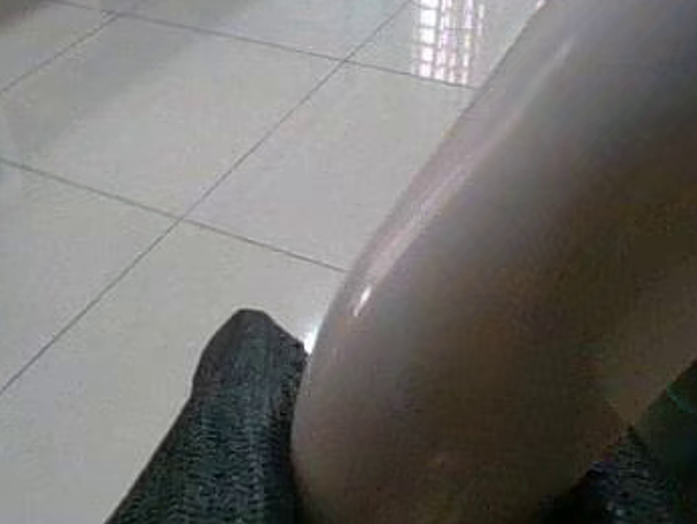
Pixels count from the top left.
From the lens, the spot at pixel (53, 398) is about 92cm away.
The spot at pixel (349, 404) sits 6cm from the camera.
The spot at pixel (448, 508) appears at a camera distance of 6cm.
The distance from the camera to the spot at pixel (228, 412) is 6cm.
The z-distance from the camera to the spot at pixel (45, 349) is 98cm.
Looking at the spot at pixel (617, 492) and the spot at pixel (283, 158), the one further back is the spot at pixel (283, 158).
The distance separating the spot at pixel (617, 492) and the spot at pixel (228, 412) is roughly 3cm.
